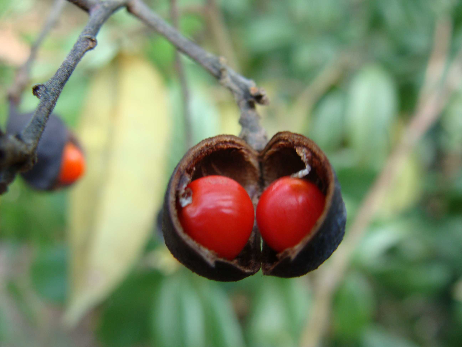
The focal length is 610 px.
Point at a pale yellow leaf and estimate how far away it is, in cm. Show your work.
Position in the image: (127, 183)
Edges: (77, 320), (151, 65)
Size in the image = √((151 - 77)² + (320 - 65)²) = 266 px
Physical size ≈ 5.2 cm
Distance from the camera = focal length × physical size / size in the image = 610 × 5.2 / 266 = 11.9 cm
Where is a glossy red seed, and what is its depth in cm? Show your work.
Position in the image: (218, 215)
Edges: (203, 177), (235, 256)
Size in the image = √((235 - 203)² + (256 - 177)²) = 85 px
Physical size ≈ 1.0 cm
Distance from the camera = focal length × physical size / size in the image = 610 × 1.0 / 85 = 7.2 cm
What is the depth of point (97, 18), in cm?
7.3
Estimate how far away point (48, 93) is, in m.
0.065
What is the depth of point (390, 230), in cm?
16.1
